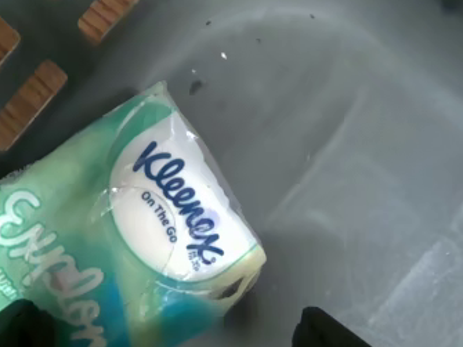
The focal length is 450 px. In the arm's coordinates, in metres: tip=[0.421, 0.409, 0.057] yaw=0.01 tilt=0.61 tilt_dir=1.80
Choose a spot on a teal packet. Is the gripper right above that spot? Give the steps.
Teal packet: at (107, 235)
Where the gripper would land: (167, 324)
Error right in the image ≈ -0.014 m
Error up in the image ≈ 0.019 m
Image right, in the arm's axes = (cos(yaw), sin(yaw)) = (cos(0.01), sin(0.01)) = (1.000, 0.010)
Image up, in the arm's axes = (-sin(yaw), cos(yaw)) = (-0.010, 1.000)
Move = error right * image right + error up * image up = -0.014 * (1.000, 0.010) + 0.019 * (-0.010, 1.000) = (-0.014, 0.019) m
Goal = tip + move = (0.421, 0.409) + (-0.014, 0.019) = (0.407, 0.428) m
Distance to move = sqrt((-0.014)^2 + 0.019^2) = 0.024 m
Lined up (within 0.02 m)? 0.024 >= 0.02, so no
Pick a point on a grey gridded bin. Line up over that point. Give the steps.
Grey gridded bin: at (402, 134)
Where the gripper would land: (167, 324)
Error right in the image ≈ 0.060 m
Error up in the image ≈ 0.046 m
Image right, in the arm's axes = (cos(yaw), sin(yaw)) = (cos(0.01), sin(0.01)) = (1.000, 0.010)
Image up, in the arm's axes = (-sin(yaw), cos(yaw)) = (-0.010, 1.000)
Move = error right * image right + error up * image up = 0.060 * (1.000, 0.010) + 0.046 * (-0.010, 1.000) = (0.060, 0.047) m
Goal = tip + move = (0.421, 0.409) + (0.060, 0.047) = (0.481, 0.456) m
Distance to move = sqrt(0.060^2 + 0.047^2) = 0.076 m
Lined up before moving (within 0.02 m)? 0.076 >= 0.02, so no
